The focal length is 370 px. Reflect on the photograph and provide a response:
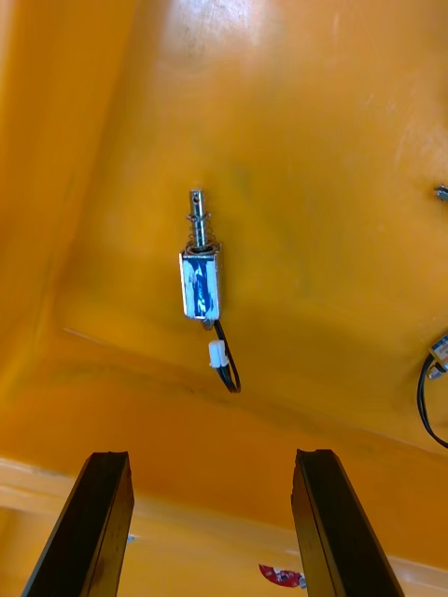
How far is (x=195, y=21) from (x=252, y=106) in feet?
0.103

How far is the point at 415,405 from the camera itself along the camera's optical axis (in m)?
0.201

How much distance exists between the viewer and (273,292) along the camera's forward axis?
16.5 centimetres

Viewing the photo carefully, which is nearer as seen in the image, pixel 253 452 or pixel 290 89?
pixel 290 89

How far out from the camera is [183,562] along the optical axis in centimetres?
28.6

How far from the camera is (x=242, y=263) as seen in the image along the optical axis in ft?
0.519

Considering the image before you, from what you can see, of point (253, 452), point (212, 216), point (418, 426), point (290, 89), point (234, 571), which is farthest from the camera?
point (234, 571)

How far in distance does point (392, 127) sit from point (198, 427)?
14.5 centimetres

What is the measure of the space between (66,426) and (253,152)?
0.126 metres

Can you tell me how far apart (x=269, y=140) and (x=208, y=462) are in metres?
0.131

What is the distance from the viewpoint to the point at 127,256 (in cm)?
15.7

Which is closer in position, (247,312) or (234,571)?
(247,312)

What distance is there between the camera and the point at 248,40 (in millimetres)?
118

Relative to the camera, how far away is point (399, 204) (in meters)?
0.145

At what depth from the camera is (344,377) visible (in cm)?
19.1

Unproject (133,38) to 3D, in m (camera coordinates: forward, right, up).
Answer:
(0.118, -0.026, 0.082)

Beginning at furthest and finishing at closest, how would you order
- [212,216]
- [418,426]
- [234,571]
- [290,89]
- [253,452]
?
[234,571], [418,426], [253,452], [212,216], [290,89]

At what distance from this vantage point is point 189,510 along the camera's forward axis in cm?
13.9

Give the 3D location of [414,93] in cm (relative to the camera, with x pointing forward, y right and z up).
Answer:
(12.5, 6.9, 6.8)

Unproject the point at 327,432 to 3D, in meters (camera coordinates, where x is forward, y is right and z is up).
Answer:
(0.199, 0.061, -0.078)

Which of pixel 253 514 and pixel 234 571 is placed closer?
pixel 253 514

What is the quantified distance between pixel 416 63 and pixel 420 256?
0.073 meters

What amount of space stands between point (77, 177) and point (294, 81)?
0.278 ft
